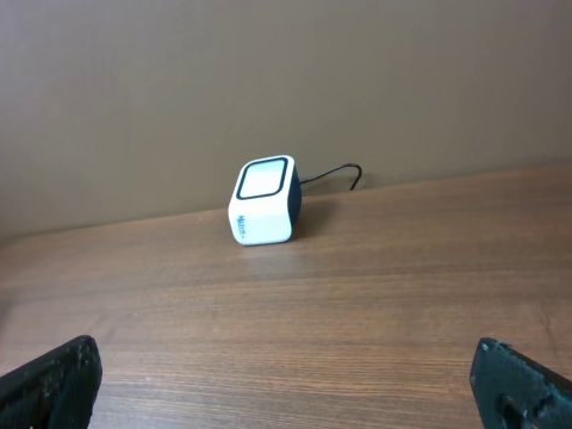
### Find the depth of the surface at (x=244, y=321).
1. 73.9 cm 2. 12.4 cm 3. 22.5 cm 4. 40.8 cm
4.

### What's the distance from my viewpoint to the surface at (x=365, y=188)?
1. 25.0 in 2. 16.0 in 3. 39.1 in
1.

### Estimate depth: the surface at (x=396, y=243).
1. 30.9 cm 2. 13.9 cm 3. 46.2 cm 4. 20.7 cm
3.

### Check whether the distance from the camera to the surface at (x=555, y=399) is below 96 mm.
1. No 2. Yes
2.

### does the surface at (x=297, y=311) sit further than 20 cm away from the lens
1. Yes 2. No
1.

